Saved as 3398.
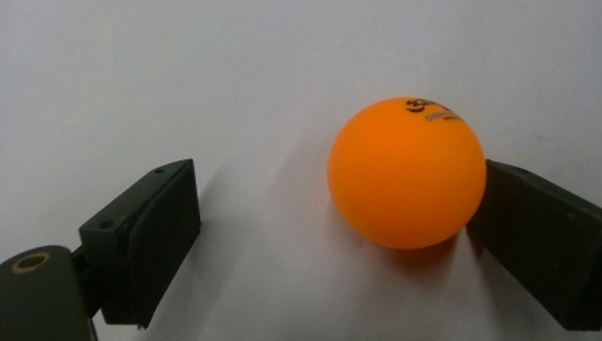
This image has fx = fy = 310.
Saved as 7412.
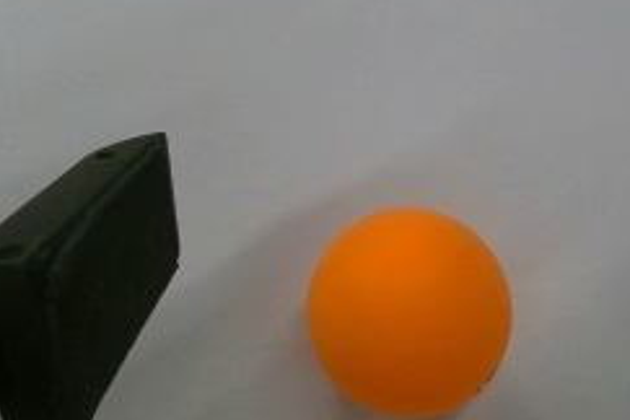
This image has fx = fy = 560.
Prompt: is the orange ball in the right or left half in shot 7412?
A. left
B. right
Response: B.

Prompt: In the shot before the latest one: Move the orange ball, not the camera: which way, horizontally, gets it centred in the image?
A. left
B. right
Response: A.

